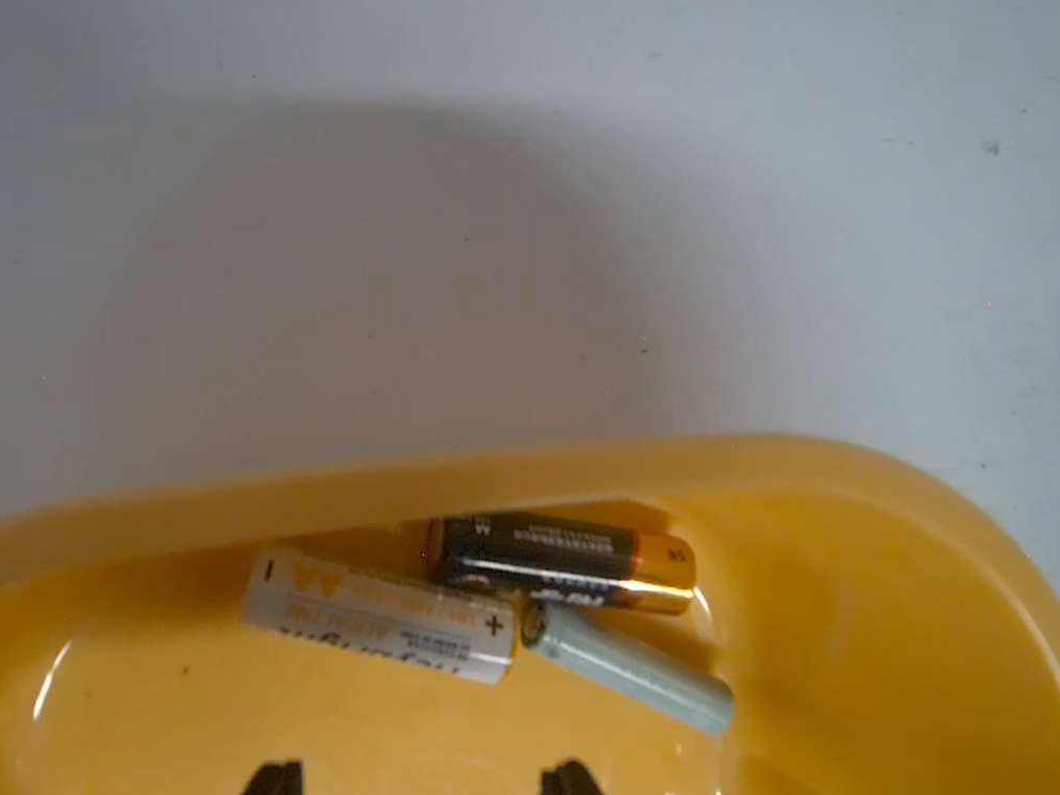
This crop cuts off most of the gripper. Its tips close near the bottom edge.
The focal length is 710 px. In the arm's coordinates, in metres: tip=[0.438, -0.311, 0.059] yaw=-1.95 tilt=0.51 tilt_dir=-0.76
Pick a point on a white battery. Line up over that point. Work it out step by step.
White battery: pixel (312, 598)
Where the gripper would land: (384, 674)
Error right in the picture ≈ -0.013 m
Error up in the picture ≈ 0.017 m
Picture right, in the arm's axes = (cos(yaw), sin(yaw)) = (cos(-1.95), sin(-1.95)) = (-0.370, -0.929)
Picture up, in the arm's axes = (-sin(yaw), cos(yaw)) = (0.929, -0.370)
Move = error right × picture right + error up × picture up = -0.013 × (-0.370, -0.929) + 0.017 × (0.929, -0.370) = (0.021, 0.006) m
New position = tip + move = (0.438, -0.311) + (0.021, 0.006) = (0.459, -0.305) m
Length of the move = √(0.021² + 0.006²) = 0.022 m
Lined up before moving (within 0.02 m)? 0.022 ≥ 0.02, so no
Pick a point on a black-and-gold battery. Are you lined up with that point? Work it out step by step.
Black-and-gold battery: pixel (572, 563)
Where the gripper would land: (384, 674)
Error right in the picture ≈ 0.034 m
Error up in the picture ≈ 0.021 m
Picture right, in the arm's axes = (cos(yaw), sin(yaw)) = (cos(-1.95), sin(-1.95)) = (-0.370, -0.929)
Picture up, in the arm's axes = (-sin(yaw), cos(yaw)) = (0.929, -0.370)
Move = error right × picture right + error up × picture up = 0.034 × (-0.370, -0.929) + 0.021 × (0.929, -0.370) = (0.007, -0.039) m
New position = tip + move = (0.438, -0.311) + (0.007, -0.039) = (0.445, -0.350) m
Length of the move = √(0.007² + (-0.039)²) = 0.040 m
Lined up (within 0.02 m)? 0.040 ≥ 0.02, so no
